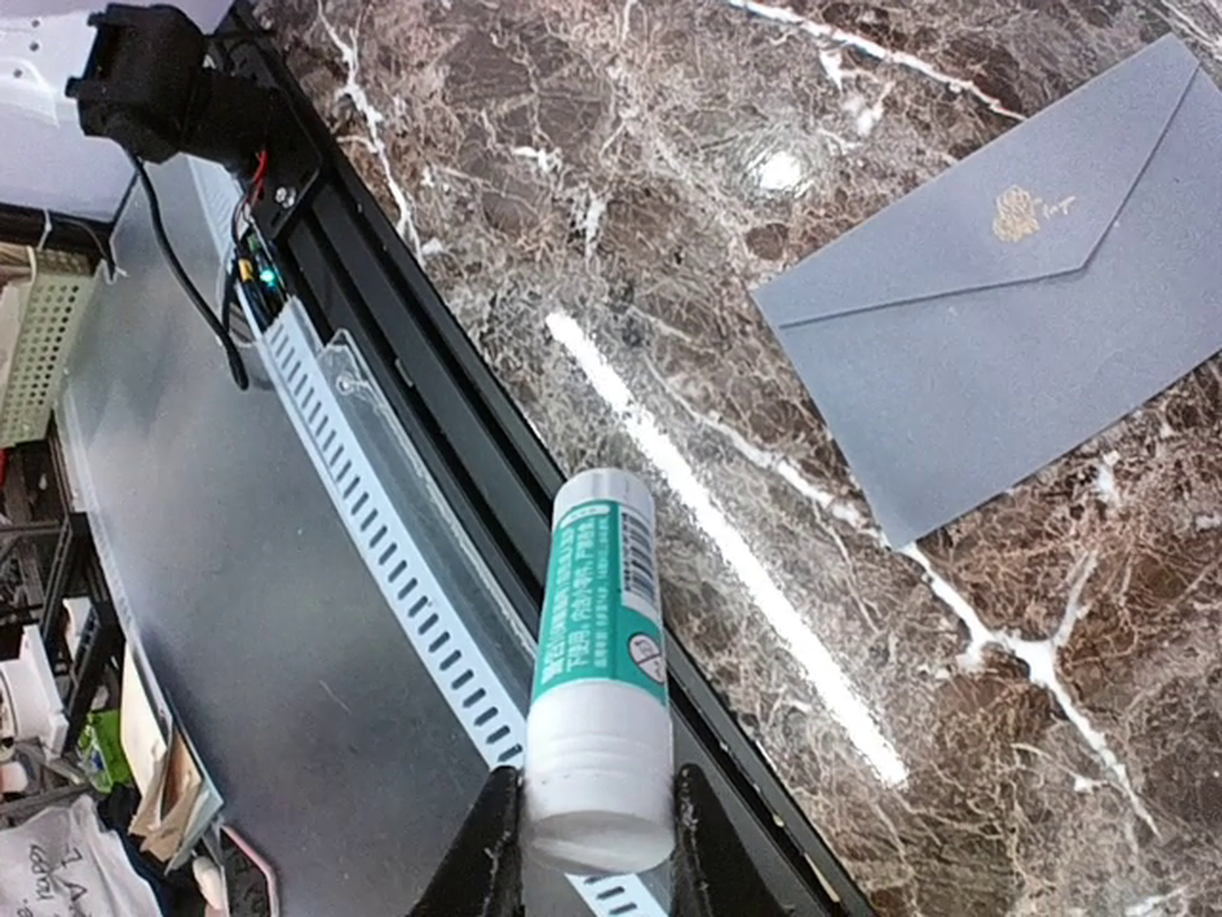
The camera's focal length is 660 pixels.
Query: the glue stick at [598, 650] how wide
Result: 2.2 cm.
Query: Kindly provide the distance between the table at [631, 191] and the glue stick at [598, 650].
[A] 21.7 cm
[B] 31.7 cm
Result: [A] 21.7 cm
Query: Of the envelope at [1012, 383] and the table at [631, 191], which one is farther from the camera?
[A] the envelope
[B] the table
Result: [B] the table
Query: Where along the depth axis is the glue stick at [598, 650], counting from the camera?
[A] 10.2 cm
[B] 6.6 cm
[C] 4.3 cm
[D] 15.8 cm
Result: [A] 10.2 cm
